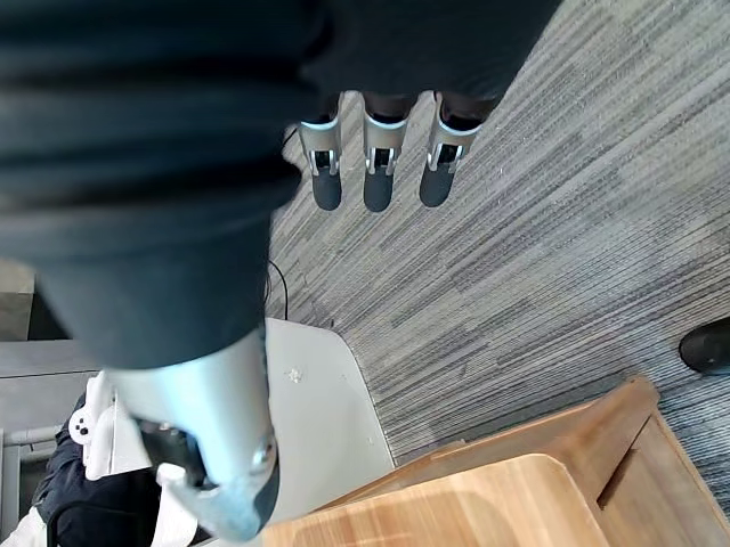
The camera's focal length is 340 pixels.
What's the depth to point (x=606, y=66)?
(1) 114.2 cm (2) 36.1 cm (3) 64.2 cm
3
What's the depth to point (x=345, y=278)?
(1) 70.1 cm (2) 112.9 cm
2
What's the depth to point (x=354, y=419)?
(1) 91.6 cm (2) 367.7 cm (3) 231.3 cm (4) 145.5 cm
1
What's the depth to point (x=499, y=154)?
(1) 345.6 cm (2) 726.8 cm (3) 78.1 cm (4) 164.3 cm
3
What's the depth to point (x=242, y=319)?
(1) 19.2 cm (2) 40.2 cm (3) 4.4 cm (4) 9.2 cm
4
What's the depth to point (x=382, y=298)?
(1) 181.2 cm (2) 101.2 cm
2
